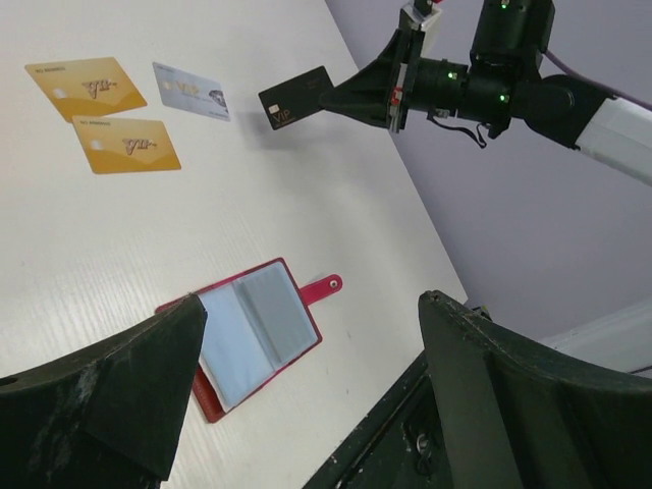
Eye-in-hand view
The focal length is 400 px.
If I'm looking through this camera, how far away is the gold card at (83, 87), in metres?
0.35 metres

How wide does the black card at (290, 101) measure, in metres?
0.05 metres

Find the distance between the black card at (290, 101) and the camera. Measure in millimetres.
471 millimetres

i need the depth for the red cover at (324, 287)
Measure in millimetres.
467 millimetres

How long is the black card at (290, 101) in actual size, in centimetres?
8 centimetres

